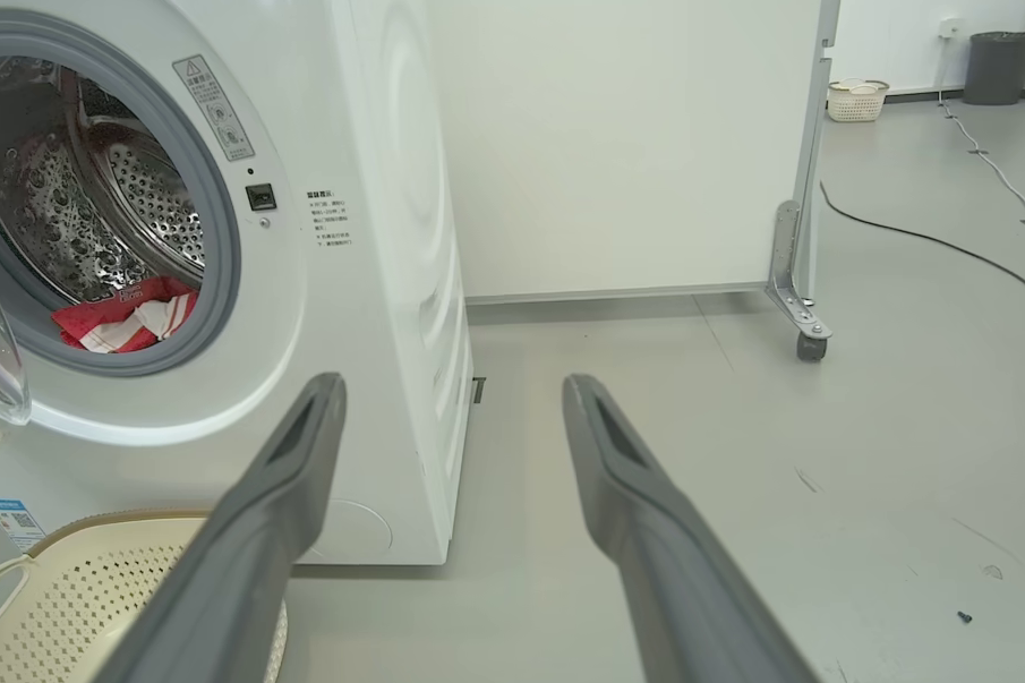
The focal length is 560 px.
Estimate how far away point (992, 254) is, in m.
1.233
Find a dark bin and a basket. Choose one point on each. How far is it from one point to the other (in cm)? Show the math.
Dark bin: pixel (1002, 49), depth ≈ 217.5 cm
Basket: pixel (10, 677), depth ≈ 54.5 cm
Gap across the image ≈ 322.9 cm
Depth gap = 217.5 - 54.5 = 163.0 cm
Distance = sqrt(gap across the image^2 + depth gap^2) = sqrt(322.9^2 + 163.0^2) = 361.7 cm
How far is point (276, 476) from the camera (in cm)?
9.0
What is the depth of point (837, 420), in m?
0.850
